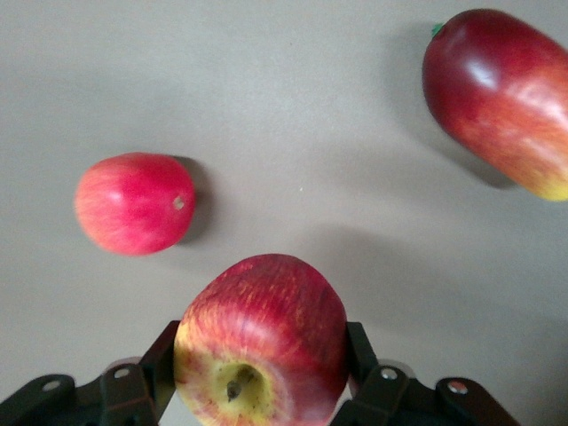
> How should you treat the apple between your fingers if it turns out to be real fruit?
I should grip it gently but securely around its sides so that it doesn't bruise or slip.
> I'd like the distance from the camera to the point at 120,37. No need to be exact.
roughly 10 inches
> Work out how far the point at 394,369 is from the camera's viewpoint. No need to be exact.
roughly 4 inches
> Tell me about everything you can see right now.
I'm looking at a plain pale grey surface with three reddish fruit-like objects on it. A red and yellow apple is between my black gripper fingers, a smaller pinkish-red round fruit lies to the left, and a glossy, elongated red one with a yellow end is at the top right. Soft shadows fall beside them.
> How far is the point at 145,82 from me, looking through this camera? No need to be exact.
roughly 10 inches
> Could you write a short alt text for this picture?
Red and yellow fruit on a plain grey surface, with a black gripper at the bottom of the view.
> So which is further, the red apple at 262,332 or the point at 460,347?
the point at 460,347
